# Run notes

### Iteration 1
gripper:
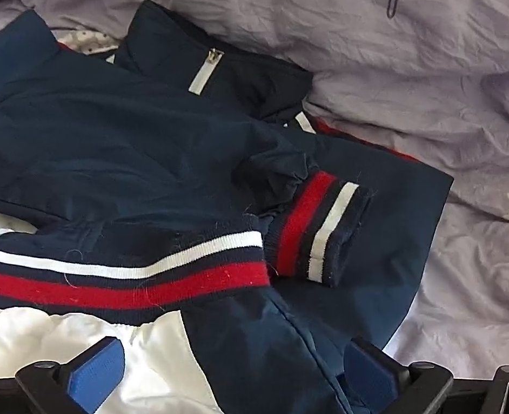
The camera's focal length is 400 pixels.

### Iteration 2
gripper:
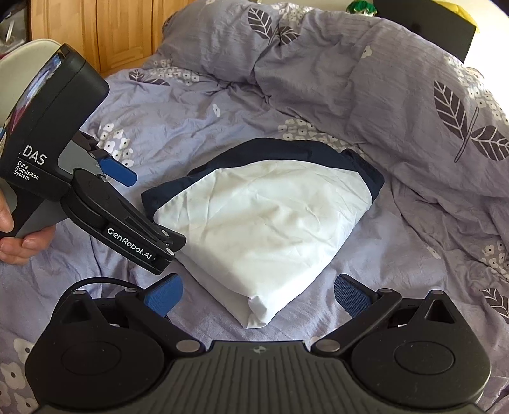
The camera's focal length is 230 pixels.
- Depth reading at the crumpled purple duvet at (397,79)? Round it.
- 0.34 m
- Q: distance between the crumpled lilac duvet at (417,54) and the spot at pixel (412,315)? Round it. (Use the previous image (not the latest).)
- 0.22 m
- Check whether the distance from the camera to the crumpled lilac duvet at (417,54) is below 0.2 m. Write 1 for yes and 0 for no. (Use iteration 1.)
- 0
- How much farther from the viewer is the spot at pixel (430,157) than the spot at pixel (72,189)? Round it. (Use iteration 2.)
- 0.24 m
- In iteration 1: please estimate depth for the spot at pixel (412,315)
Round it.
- 0.26 m
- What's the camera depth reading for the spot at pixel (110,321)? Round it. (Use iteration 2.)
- 0.07 m
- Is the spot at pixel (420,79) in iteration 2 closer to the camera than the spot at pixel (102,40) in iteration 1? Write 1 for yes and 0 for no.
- 1
